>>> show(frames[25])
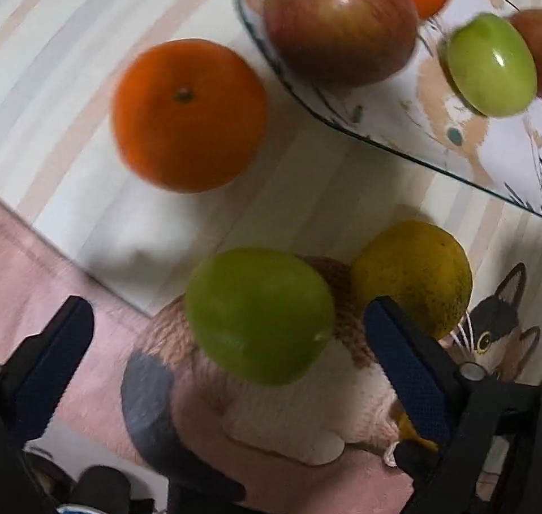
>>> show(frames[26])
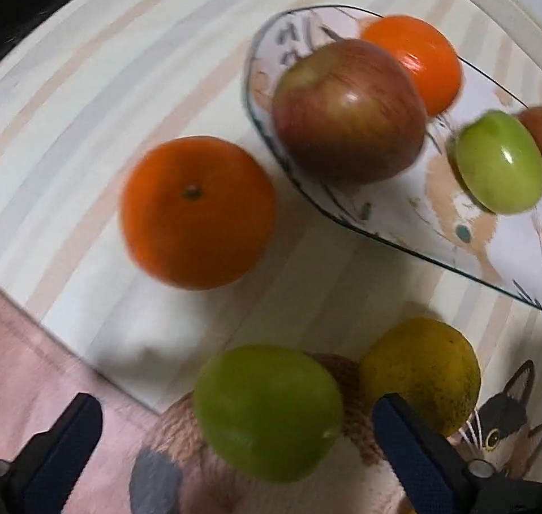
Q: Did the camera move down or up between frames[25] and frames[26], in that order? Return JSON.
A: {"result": "up"}
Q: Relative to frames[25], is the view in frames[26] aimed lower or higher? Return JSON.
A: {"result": "higher"}
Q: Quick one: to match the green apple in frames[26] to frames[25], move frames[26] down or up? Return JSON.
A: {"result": "up"}
